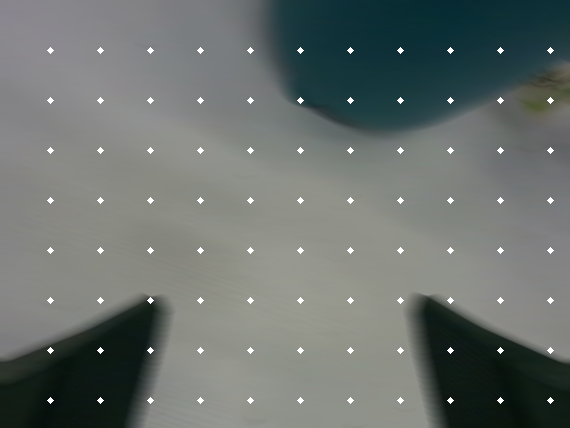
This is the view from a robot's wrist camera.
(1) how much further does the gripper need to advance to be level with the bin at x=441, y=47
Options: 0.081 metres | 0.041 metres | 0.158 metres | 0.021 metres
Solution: 0.158 metres
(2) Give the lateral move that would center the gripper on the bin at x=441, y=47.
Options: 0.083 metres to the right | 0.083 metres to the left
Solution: 0.083 metres to the right
